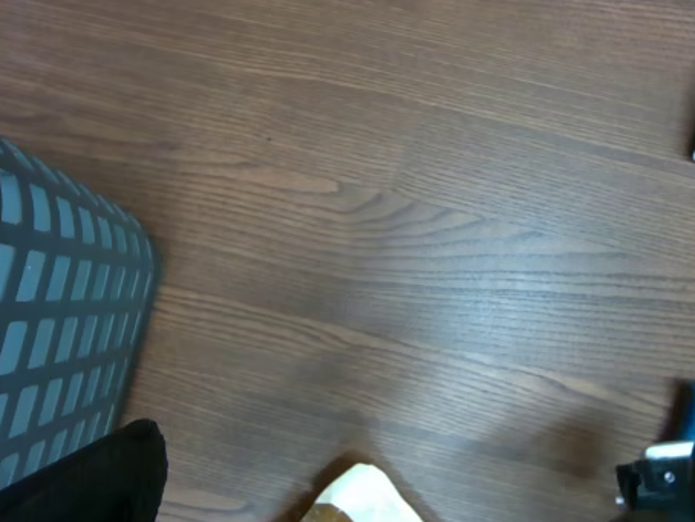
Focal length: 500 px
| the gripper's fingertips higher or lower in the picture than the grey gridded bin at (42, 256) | lower |
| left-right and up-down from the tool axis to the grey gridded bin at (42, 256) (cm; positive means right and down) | -18.6, 2.7 |
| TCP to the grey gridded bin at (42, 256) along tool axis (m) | 0.150 |
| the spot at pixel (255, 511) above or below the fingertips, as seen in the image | below |
